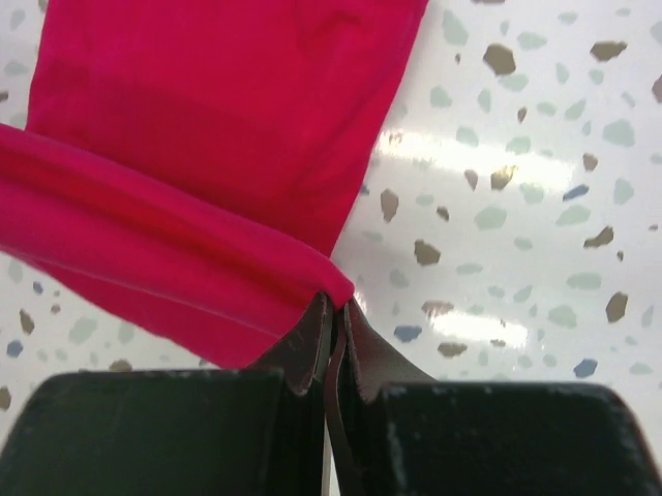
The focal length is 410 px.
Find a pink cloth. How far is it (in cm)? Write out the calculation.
Location: (226, 165)
Opposite edges: (29, 108), (357, 191)
Apparent size = sqrt((357 - 29)^2 + (191 - 108)^2) = 338 px
True size: about 23.2 cm
Distance from the camera = focal length * true size / apparent size = 410 * 23.2 / 338 = 28.1 cm
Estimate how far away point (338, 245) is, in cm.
27.6
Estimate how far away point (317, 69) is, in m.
0.248
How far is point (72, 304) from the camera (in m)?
0.305
